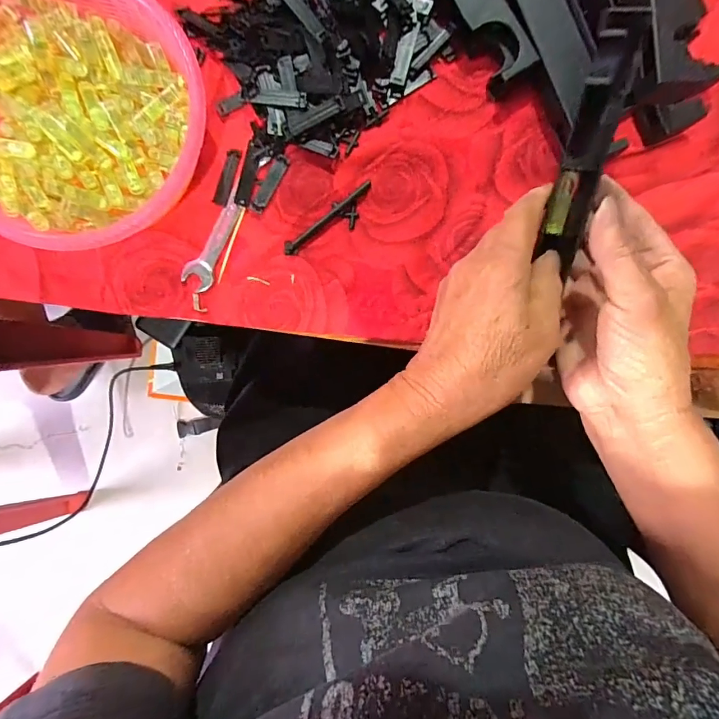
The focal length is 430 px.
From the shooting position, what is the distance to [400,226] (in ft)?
1.032

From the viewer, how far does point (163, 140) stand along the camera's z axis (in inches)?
11.33

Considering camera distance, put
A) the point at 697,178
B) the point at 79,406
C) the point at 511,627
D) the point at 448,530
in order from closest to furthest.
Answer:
the point at 511,627 → the point at 448,530 → the point at 697,178 → the point at 79,406

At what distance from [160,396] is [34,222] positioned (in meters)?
0.447

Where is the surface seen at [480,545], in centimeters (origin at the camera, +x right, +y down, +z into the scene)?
(7.5, 11.5, 26.3)

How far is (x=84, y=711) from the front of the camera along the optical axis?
177 mm

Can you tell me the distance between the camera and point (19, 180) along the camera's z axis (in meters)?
0.283

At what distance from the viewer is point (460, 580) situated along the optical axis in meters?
0.231

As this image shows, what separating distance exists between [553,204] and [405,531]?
22.8 centimetres

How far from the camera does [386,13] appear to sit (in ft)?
1.000

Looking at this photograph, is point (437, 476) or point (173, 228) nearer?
point (173, 228)

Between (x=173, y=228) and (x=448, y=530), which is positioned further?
(x=173, y=228)

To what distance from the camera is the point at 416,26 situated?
303 mm

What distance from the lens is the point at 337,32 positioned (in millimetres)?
296

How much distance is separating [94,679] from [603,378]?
294 mm

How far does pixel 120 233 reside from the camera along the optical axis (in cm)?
26.8

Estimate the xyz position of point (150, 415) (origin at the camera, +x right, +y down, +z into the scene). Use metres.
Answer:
(-0.417, 0.112, 0.852)

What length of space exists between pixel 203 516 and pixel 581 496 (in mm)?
333

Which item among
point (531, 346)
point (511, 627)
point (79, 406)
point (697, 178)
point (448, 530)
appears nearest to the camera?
point (511, 627)

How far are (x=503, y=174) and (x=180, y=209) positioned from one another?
23.5 centimetres

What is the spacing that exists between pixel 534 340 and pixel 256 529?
183mm

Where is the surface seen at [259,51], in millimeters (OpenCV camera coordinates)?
(-70, -214, 297)

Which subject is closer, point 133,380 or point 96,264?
point 96,264
